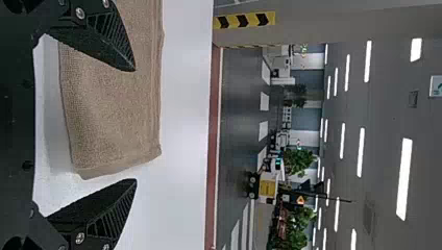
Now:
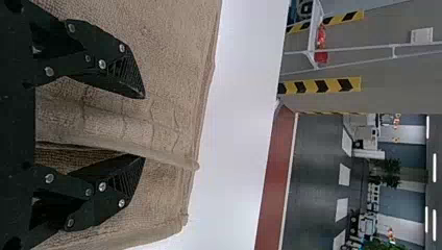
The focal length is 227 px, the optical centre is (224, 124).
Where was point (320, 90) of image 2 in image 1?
[241, 24]
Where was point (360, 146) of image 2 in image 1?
[276, 75]
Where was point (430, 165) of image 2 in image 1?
[326, 86]
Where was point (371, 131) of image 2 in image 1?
[285, 61]
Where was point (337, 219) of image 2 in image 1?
[260, 138]
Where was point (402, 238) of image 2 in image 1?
[306, 144]
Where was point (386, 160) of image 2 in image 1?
[296, 85]
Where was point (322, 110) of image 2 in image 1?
[244, 44]
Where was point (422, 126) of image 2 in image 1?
[322, 53]
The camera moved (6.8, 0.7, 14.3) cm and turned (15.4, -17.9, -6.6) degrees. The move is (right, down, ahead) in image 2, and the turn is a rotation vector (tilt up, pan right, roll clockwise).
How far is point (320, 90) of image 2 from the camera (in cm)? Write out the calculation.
Match in image 1: (241, 24)
Lens distortion: small
Without the rotation = (241, 24) rotated by (-15.4, 17.9, 6.6) degrees = (321, 93)
Parallax in y = 93 - 90 = 3 px, too small to triangulate
Depth ≈ 202.0 cm
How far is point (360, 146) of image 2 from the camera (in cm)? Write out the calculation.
Match in image 1: (276, 75)
Lens distortion: small
Without the rotation = (276, 75) rotated by (-15.4, 17.9, 6.6) degrees = (360, 146)
Parallax in x = 360 - 360 = 0 px, too small to triangulate
Depth ≈ 794.2 cm
